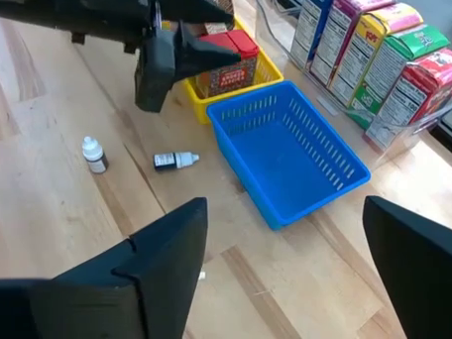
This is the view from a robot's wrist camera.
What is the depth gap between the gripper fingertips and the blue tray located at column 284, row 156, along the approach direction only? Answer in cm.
26.9 centimetres.
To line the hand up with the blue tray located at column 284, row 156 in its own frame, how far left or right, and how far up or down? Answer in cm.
1.4 centimetres right; 7.7 centimetres down.
